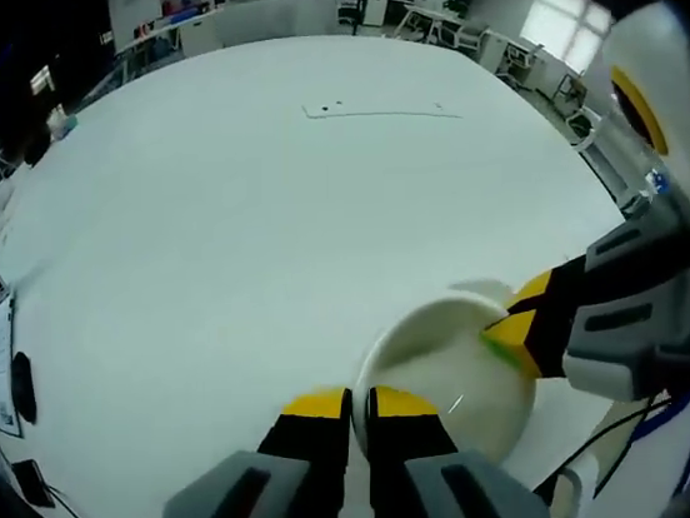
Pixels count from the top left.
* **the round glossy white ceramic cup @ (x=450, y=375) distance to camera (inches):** 4.8
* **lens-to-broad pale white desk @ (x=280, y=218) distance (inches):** 10.7
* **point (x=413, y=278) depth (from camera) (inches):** 9.9
